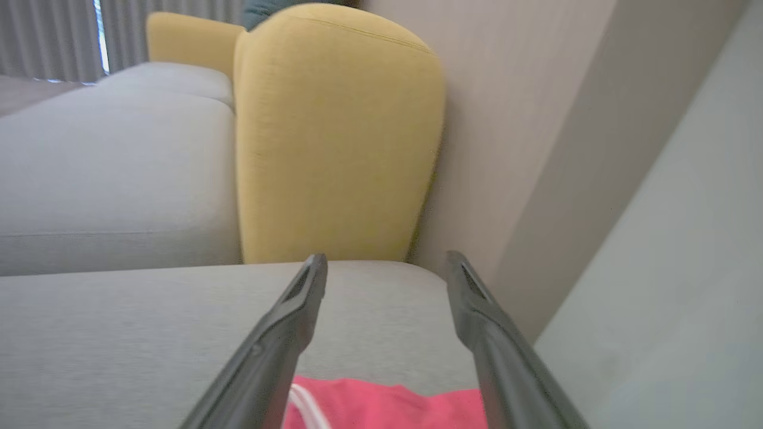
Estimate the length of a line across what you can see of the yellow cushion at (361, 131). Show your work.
Real size ≈ 29.6 cm
Endpoints: (237, 134), (441, 130)
Size in the image = √((441 − 237)² + (134 − 130)²) = 204 px
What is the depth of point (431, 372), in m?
0.272
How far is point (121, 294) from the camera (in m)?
0.273
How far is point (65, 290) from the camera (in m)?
0.264
